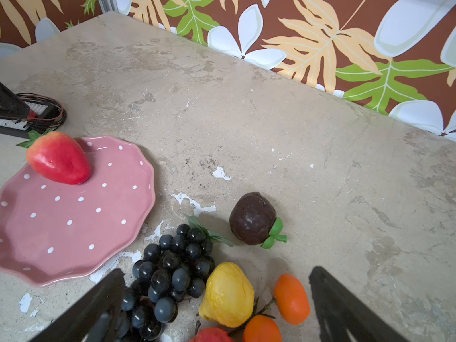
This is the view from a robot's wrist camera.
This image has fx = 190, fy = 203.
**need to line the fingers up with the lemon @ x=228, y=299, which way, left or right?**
Right

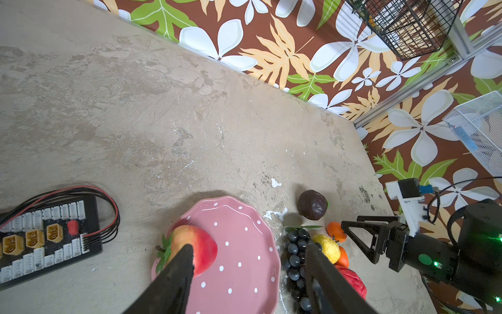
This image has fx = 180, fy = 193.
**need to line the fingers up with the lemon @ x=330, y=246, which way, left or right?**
Right

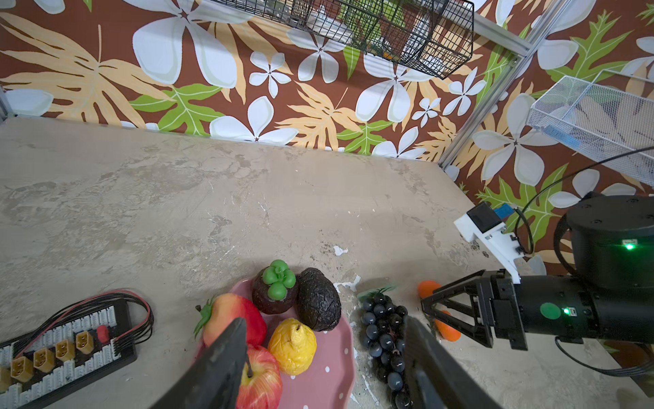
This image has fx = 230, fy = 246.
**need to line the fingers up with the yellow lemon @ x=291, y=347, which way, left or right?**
Left

